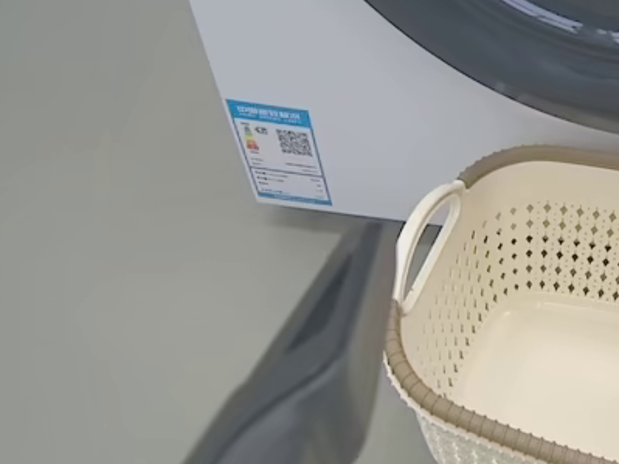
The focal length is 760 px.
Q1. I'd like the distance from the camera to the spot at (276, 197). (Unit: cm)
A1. 67.3 cm

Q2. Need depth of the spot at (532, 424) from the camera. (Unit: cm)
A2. 52.4 cm

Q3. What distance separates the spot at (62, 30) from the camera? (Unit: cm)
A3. 95.9 cm

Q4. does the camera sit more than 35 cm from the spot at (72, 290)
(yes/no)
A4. Yes

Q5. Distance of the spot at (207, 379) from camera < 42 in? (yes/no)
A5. Yes

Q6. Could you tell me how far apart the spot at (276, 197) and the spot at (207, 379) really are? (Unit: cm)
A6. 15.6 cm

